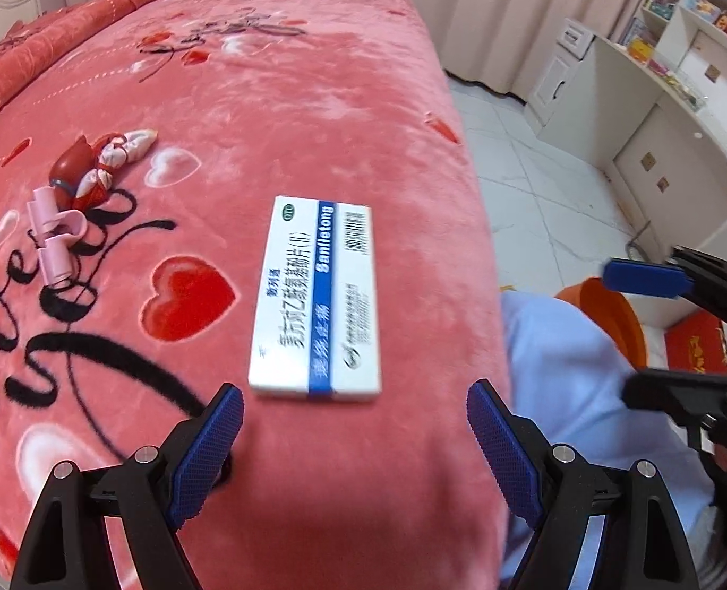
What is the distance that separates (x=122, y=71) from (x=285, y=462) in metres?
0.579

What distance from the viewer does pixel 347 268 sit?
0.548 feet

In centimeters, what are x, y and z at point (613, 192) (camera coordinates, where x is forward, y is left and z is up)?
(139.9, -143.5, 59.7)

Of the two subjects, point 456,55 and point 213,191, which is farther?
point 456,55

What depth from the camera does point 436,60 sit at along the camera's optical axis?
0.471m

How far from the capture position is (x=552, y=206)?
1.147m

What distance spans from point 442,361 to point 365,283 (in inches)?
2.53

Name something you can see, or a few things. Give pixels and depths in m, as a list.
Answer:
- white-and-blue medicine box (317,298): 0.154 m
- small red toy (91,167): 0.181 m
- orange bin (616,315): 0.504 m
- pink bedspread (303,101): 0.277 m

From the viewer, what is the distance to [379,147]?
258 millimetres

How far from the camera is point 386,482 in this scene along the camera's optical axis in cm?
13.8

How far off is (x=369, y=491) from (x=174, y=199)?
22.1 centimetres

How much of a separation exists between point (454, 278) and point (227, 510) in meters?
0.194

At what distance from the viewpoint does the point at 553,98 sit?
1.247 m

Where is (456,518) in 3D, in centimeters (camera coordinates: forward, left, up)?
(14.0, -5.1, -11.9)

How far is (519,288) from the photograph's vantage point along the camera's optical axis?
35.43 inches

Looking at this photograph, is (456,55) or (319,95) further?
(456,55)

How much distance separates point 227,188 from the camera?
0.207 m

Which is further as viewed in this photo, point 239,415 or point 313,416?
point 313,416
